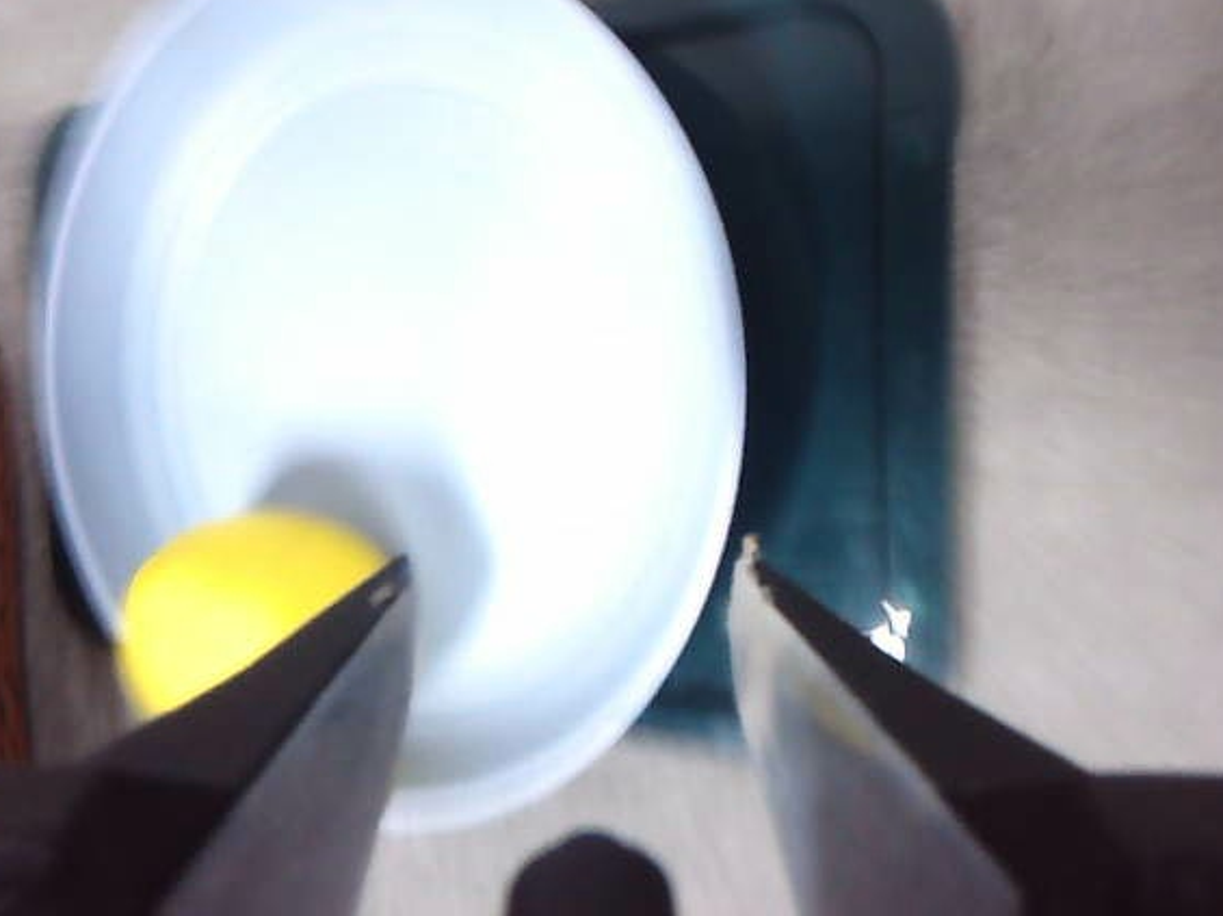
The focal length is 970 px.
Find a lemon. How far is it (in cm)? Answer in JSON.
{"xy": [234, 585], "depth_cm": 20.3}
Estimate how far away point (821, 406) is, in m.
0.20
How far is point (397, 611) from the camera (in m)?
0.11
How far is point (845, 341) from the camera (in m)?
0.19
